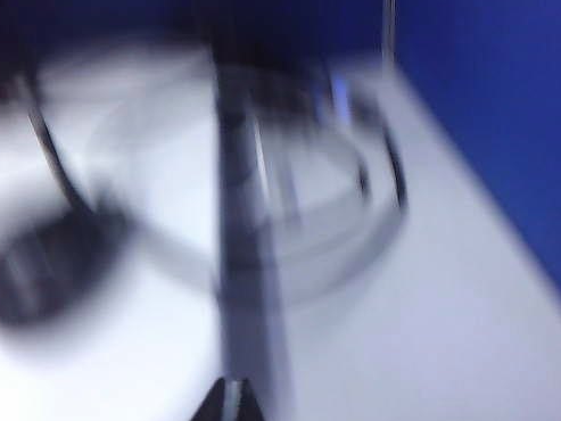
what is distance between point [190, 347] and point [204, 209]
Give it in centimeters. 10.3 cm
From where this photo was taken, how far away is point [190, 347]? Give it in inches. 9.3 in
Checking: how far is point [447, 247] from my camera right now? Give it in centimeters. 36.5 cm
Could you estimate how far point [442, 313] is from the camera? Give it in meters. 0.316 m
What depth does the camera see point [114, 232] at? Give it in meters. 0.310 m
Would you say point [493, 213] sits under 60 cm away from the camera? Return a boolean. True
